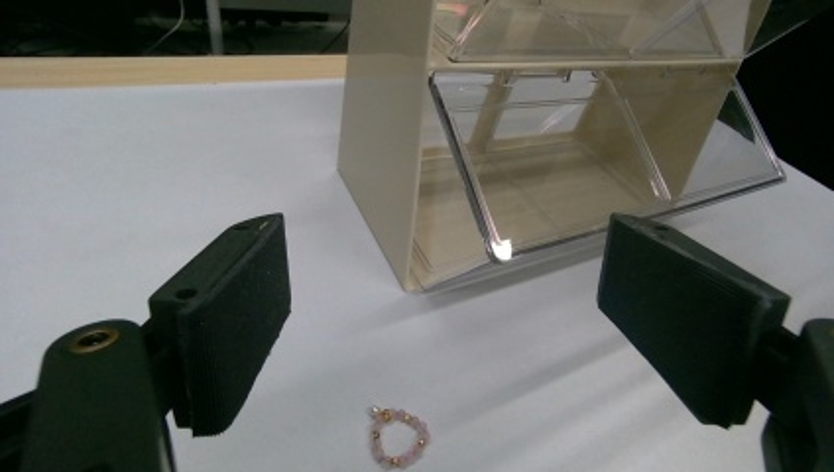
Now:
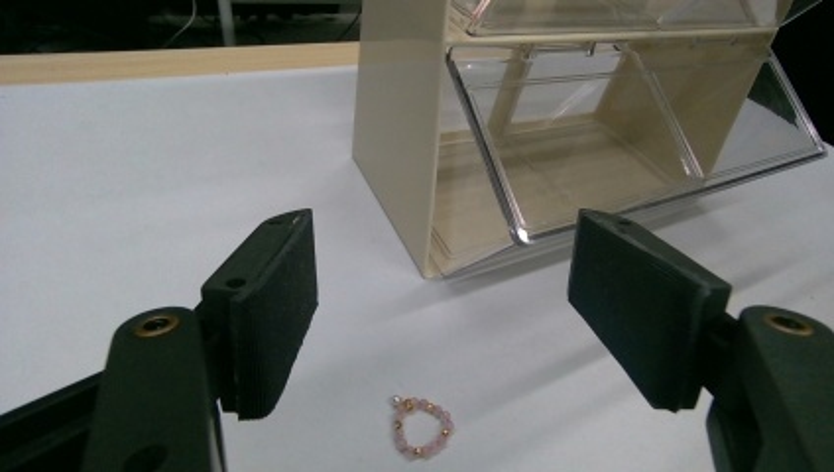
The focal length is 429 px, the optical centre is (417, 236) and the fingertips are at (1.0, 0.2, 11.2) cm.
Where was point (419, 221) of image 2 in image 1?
[401, 234]
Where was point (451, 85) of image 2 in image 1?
[433, 107]
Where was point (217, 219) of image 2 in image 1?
[199, 229]
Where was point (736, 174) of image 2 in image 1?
[706, 195]
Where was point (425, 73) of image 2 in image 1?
[410, 92]
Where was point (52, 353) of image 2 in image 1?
[29, 362]
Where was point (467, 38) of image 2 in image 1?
[449, 63]
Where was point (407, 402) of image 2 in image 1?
[385, 412]
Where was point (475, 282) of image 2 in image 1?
[454, 295]
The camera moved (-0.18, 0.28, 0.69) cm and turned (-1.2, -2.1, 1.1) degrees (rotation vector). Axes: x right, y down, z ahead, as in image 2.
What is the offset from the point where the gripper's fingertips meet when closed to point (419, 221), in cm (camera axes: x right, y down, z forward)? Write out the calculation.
In image 1: (401, 234)
Lens distortion: small
Without the rotation = (401, 234) rotated by (1.2, 2.1, -1.1) degrees = (417, 225)
Parallax in y = 225 - 221 = 4 px, too small to triangulate
Depth ≈ 24.5 cm
Right of the camera = (x - centre x) * depth / focal length = (419 - 417) * 24.5 / 429 = 0.1 cm
Down from the camera = (y - centre y) * depth / focal length = (221 - 236) * 24.5 / 429 = -0.9 cm
From the fingertips = (right, down, depth) - fingertips = (0.1, -0.9, 24.5) - (1.0, 0.2, 11.2) = (-0.9, -1.1, 13.3) cm
Would closing now pinch that exact spot? no
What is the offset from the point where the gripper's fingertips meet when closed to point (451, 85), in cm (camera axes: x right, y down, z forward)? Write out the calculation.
In image 1: (433, 107)
Lens distortion: small
Without the rotation = (433, 107) rotated by (1.2, 2.1, -1.1) degrees = (446, 96)
Parallax in y = 96 - 85 = 11 px
Pixels from centre = 96 - 236 = -140 px
Depth = (focal length * move down - pixels from centre * move ahead) / parallax = (429 * 0.28 - (-140) * 0.69) / 11 = (120.12 - (-96.6)) / 11 = 216.72 / 11 = 19.7 cm
Right of the camera = (x - centre x) * depth / focal length = (451 - 417) * 19.7 / 429 = 1.6 cm
Down from the camera = (y - centre y) * depth / focal length = (85 - 236) * 19.7 / 429 = -6.9 cm
From the fingertips = (right, down, depth) - fingertips = (1.6, -6.9, 19.7) - (1.0, 0.2, 11.2) = (0.6, -7.1, 8.5) cm
Would closing now pinch that exact spot? no
